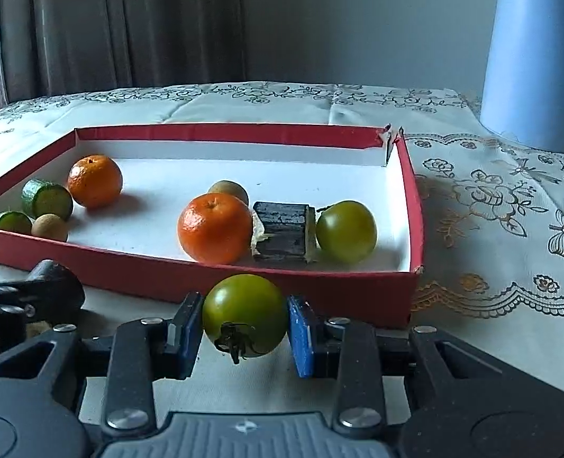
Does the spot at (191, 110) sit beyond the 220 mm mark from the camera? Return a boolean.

True

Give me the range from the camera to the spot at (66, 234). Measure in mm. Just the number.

239

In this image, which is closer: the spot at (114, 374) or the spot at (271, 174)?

spot at (114, 374)

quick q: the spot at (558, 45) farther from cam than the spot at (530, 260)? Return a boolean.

True

